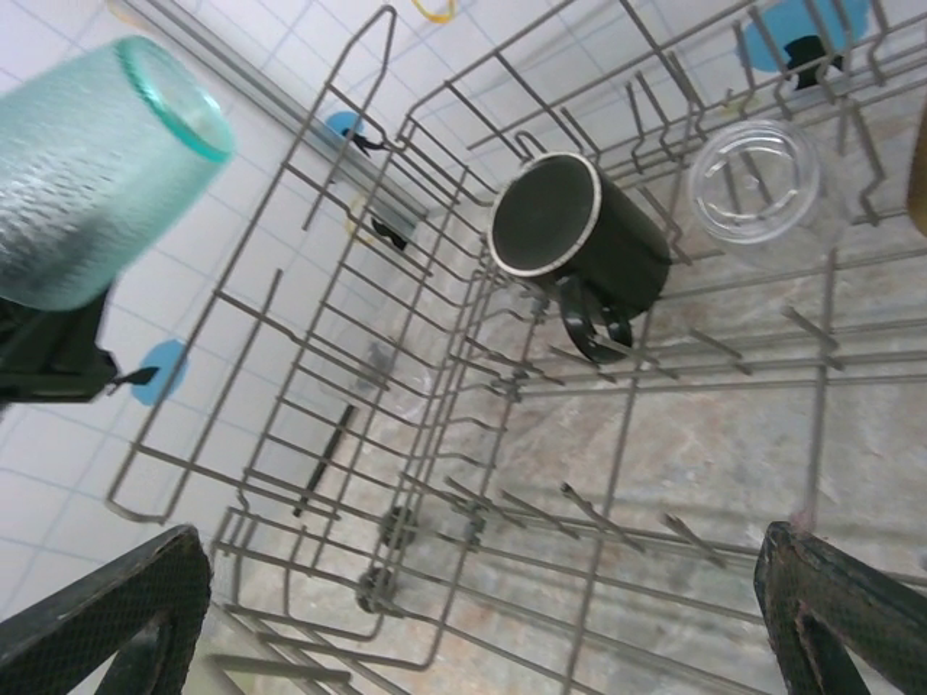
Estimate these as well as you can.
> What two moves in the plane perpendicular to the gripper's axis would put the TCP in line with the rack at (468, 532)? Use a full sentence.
It's 0.5 cm left and 22.1 cm down in the gripper's frame.
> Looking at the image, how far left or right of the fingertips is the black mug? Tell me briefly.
Just about 5.1 cm right.
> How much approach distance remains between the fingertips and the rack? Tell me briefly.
23.5 cm forward.
